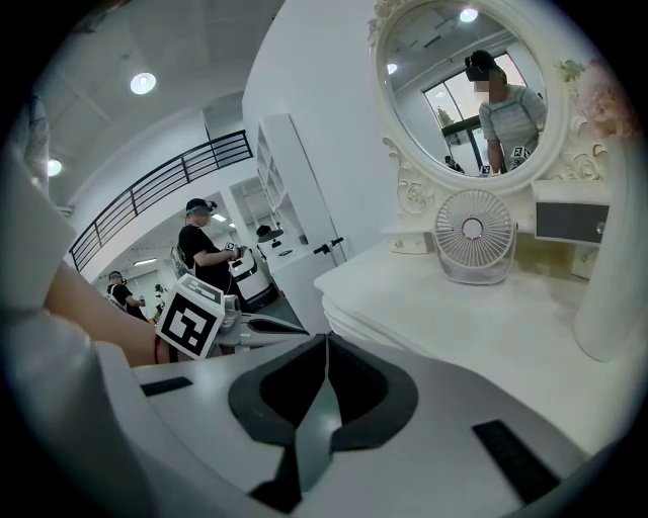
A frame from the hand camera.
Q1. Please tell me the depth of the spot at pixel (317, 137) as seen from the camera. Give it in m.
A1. It's roughly 0.817 m from the lens.

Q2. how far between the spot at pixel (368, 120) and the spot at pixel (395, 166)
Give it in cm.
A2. Best guess: 22.0 cm.

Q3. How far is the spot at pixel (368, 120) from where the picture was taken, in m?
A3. The depth is 0.465 m.

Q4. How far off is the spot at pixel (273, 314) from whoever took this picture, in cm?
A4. The camera is 204.2 cm from the spot at pixel (273, 314).

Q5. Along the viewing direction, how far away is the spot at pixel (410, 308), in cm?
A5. That's 27.8 cm.

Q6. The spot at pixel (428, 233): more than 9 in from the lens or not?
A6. yes

